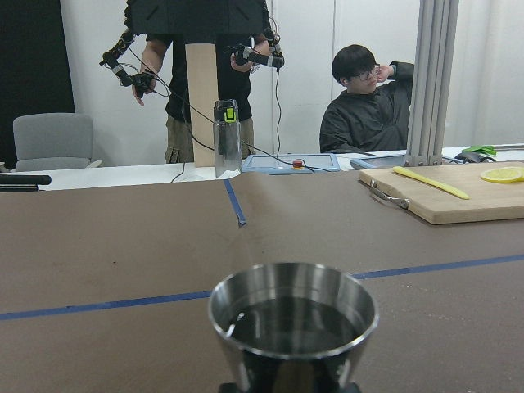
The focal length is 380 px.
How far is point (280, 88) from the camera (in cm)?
258.8
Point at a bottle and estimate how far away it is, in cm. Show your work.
Pixel: (226, 126)
Endpoints: (213, 138), (239, 137)
Span in pixels = sqrt((239 - 213)**2 + (138 - 137)**2) = 26 px
Physical span ~ 6.4 cm
Distance = focal length * physical span / span in pixels = 380 * 6.4 / 26 = 93.5 cm
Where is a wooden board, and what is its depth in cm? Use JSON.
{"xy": [494, 201], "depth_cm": 50.5}
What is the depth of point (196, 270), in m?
0.376
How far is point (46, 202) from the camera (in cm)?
60.2
